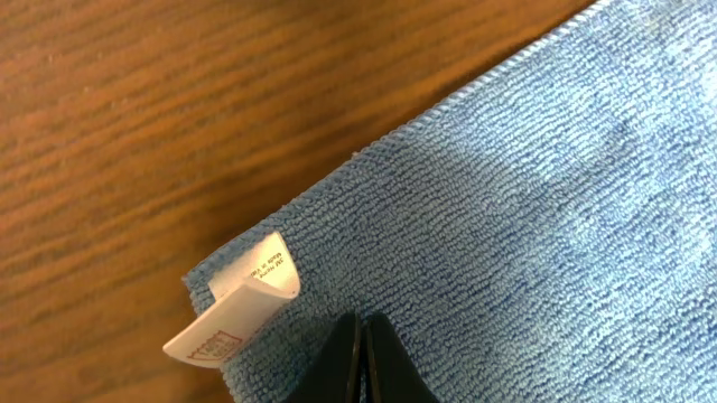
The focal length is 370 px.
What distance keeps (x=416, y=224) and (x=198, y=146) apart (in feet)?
0.218

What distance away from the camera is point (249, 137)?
0.106 metres

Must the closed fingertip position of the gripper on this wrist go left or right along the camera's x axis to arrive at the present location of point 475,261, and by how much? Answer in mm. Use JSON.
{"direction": "right", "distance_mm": 32}

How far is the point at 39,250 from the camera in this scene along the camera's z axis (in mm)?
102

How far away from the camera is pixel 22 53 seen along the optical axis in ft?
0.361

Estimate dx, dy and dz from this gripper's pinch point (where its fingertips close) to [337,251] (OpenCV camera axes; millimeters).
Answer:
(-5, -20, 4)

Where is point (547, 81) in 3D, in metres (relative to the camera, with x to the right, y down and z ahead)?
(0.054, -0.035, 0.105)

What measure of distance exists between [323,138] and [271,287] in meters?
0.044

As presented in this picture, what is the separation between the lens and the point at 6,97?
0.108m

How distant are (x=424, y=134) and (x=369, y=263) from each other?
3.9cm

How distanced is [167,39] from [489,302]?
122mm

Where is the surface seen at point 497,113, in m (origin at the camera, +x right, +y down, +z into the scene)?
(0.039, -0.025, 0.104)

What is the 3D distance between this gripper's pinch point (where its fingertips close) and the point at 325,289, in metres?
0.014

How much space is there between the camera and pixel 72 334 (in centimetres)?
9.9

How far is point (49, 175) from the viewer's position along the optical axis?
105 millimetres

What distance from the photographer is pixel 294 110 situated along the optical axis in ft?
0.350

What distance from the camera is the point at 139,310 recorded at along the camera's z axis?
0.099m

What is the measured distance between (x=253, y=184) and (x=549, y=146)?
0.085 metres

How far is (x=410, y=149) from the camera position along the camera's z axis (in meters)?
0.103

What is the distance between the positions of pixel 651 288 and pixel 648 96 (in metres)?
0.055

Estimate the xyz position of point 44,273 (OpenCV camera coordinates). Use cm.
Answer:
(-8.9, 2.0, 10.1)
